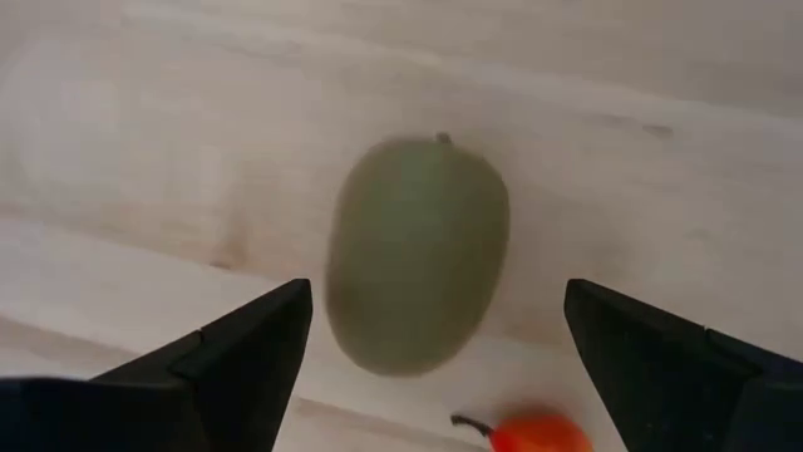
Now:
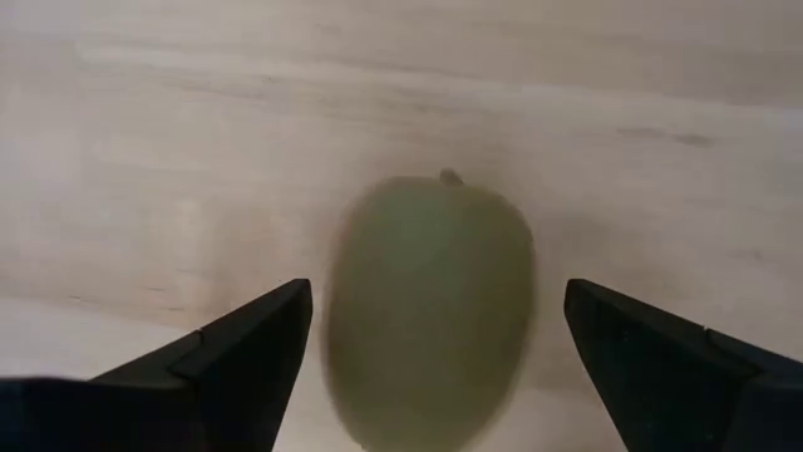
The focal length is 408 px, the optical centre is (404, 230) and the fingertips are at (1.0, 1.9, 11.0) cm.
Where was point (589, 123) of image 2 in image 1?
[569, 108]
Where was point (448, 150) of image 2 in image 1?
[444, 117]
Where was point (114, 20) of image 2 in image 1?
out of view
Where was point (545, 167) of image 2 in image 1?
[526, 141]
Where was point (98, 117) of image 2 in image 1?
[140, 70]
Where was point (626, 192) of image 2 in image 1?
[597, 172]
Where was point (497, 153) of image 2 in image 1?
[486, 124]
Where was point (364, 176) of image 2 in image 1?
[370, 138]
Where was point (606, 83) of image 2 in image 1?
[588, 75]
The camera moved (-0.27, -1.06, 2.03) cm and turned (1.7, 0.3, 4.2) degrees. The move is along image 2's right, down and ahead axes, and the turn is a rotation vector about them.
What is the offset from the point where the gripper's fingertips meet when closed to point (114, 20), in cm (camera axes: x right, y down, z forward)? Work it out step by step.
Same point in image 1: out of view, so can't triangulate
Estimated depth ≈ 13.1 cm
Right of the camera ≈ -9.5 cm
Down from the camera ≈ -6.8 cm
Offset = (right, down, depth) - fingertips = (-9.5, -6.8, 13.1) - (1.0, 1.9, 11.0) = (-10.5, -8.7, 2.1) cm
Between the fingers? no
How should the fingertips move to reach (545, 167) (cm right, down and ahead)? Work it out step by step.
Same point in image 1: (526, 141)
Lens distortion: small
Without the rotation = (526, 141) rotated by (-1.7, -0.3, -4.2) degrees = (517, 145)
Disparity in x = 517 - 545 = -28 px
Pixels from centre = 517 - 404 = 113 px
Depth = (focal length × move right - pixels from centre × move ahead) / disparity = (408 × (-0.27) - 113 × 2.03) / (-28) = (-110.16 - 229.39) / (-28) = -339.55 / (-28) = 12.1 cm
Right of the camera = (x - centre x) × depth / focal length = (545 - 404) × 12.1 / 408 = 4.2 cm
Down from the camera = (y - centre y) × depth / focal length = (167 - 230) × 12.1 / 408 = -1.9 cm
Offset = (right, down, depth) - fingertips = (4.2, -1.9, 12.1) - (1.0, 1.9, 11.0) = (3.2, -3.8, 1.1) cm
Between the fingers? no
